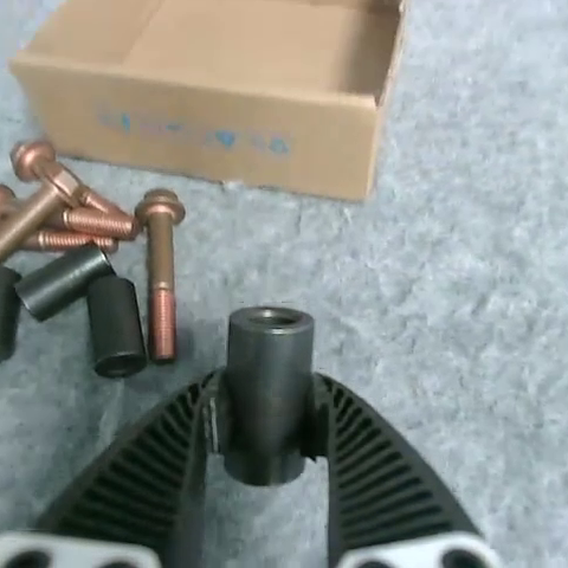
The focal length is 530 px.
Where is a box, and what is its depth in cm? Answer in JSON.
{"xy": [249, 91], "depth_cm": 19.7}
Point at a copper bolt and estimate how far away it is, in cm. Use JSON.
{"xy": [159, 212], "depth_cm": 22.1}
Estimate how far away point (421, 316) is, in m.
0.201
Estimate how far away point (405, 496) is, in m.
0.087
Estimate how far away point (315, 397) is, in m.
0.119
